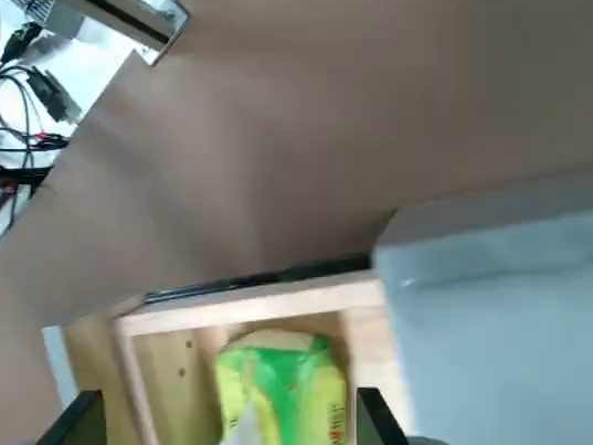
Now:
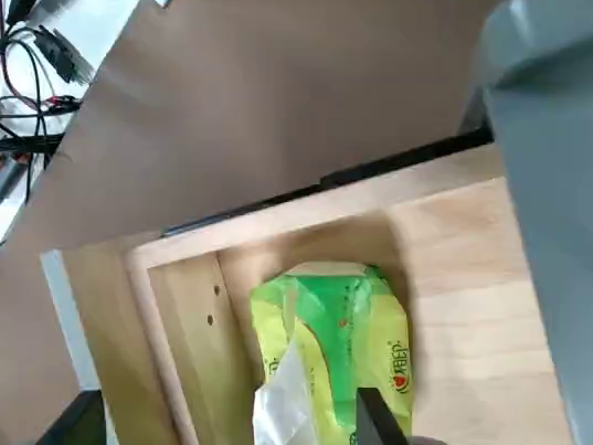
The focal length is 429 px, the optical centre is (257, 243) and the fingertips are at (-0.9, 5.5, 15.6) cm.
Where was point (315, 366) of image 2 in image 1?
[267, 422]
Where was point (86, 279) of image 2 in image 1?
[80, 347]
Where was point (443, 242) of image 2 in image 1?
[375, 322]
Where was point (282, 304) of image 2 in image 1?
[242, 371]
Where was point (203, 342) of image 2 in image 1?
[175, 395]
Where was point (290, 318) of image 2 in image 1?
[249, 383]
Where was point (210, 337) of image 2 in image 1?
[181, 388]
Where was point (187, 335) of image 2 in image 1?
[161, 390]
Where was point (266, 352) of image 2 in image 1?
[227, 411]
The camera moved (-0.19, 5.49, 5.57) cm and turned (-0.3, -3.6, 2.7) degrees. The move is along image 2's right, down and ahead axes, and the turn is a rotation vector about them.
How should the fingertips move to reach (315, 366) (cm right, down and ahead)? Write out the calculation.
In image 1: (267, 422)
Lens distortion: small
Without the rotation = (267, 422) rotated by (0.3, 3.6, -2.7) degrees = (302, 419)
Shift in y = 419 - 366 = 53 px
Pixels from centre = 419 - 243 = 176 px
Depth = (focal length × move down - pixels from centre × move ahead) / shift = (429 × 5.49 - 176 × 5.57) / 53 = (2355.21 - 980.32) / 53 = 1374.89 / 53 = 25.9 cm
Right of the camera = (x - centre x) × depth / focal length = (315 - 257) × 25.9 / 429 = 3.5 cm
Down from the camera = (y - centre y) × depth / focal length = (366 - 243) × 25.9 / 429 = 7.4 cm
Offset = (right, down, depth) - fingertips = (3.5, 7.4, 25.9) - (-0.9, 5.5, 15.6) = (4.4, 1.9, 10.3) cm
Between the fingers? no
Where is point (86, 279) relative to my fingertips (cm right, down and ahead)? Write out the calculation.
In image 1: (80, 347)
Lens distortion: small
Without the rotation = (80, 347) rotated by (0.3, 3.6, -2.7) degrees = (116, 350)
Shift in y = 350 - 279 = 71 px
Pixels from centre = 350 - 243 = 107 px
Depth = (focal length × move down - pixels from centre × move ahead) / shift = (429 × 5.49 - 107 × 5.57) / 71 = (2355.21 - 595.99) / 71 = 1759.22 / 71 = 24.8 cm
Right of the camera = (x - centre x) × depth / focal length = (86 - 257) × 24.8 / 429 = -9.9 cm
Down from the camera = (y - centre y) × depth / focal length = (279 - 243) × 24.8 / 429 = 2.1 cm
Offset = (right, down, depth) - fingertips = (-9.9, 2.1, 24.8) - (-0.9, 5.5, 15.6) = (-9.0, -3.4, 9.2) cm
Between the fingers? no
